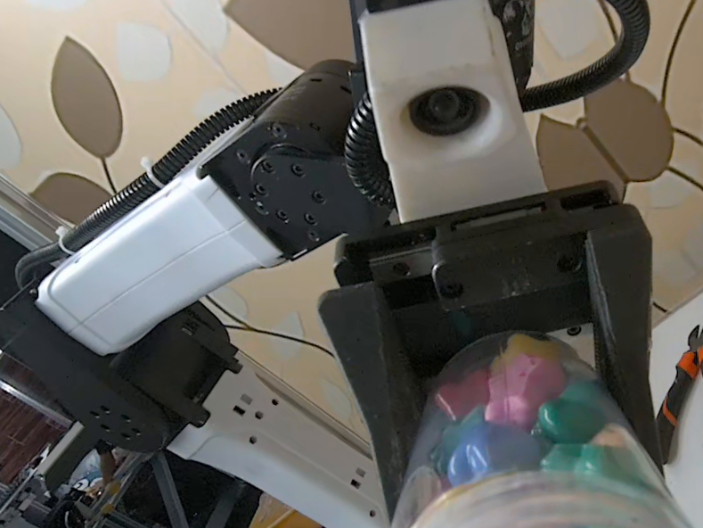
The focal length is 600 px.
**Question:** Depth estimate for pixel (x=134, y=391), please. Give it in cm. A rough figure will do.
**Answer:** 45

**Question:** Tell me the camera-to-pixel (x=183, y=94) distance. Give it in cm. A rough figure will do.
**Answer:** 75

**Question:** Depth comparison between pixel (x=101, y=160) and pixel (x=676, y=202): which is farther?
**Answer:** pixel (x=101, y=160)

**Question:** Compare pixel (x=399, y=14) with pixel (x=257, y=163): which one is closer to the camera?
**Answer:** pixel (x=399, y=14)

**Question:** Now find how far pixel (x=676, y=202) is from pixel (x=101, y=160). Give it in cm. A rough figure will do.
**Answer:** 67

